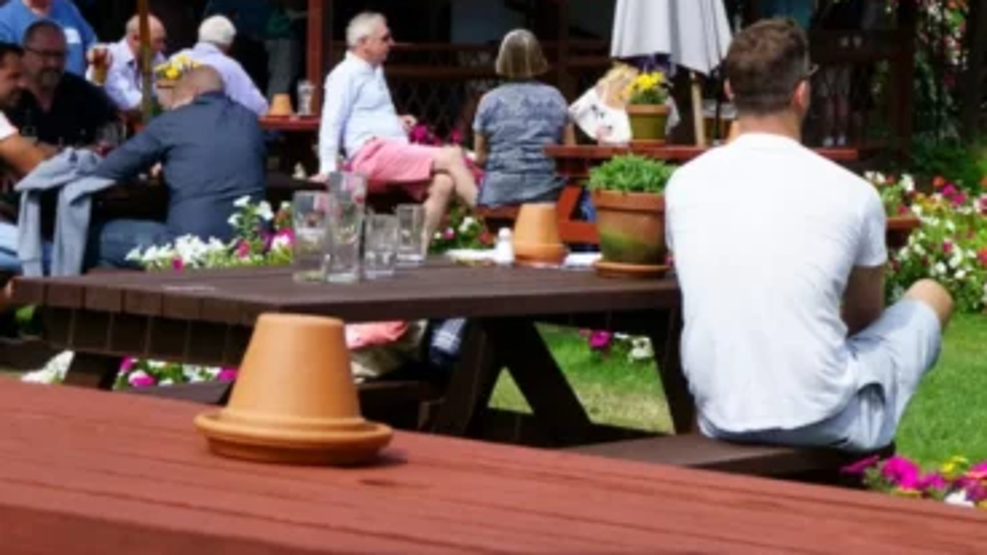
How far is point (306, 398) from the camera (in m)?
3.432
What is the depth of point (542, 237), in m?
7.926
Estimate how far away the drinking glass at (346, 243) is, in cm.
703.5
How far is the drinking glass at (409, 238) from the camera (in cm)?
781.6
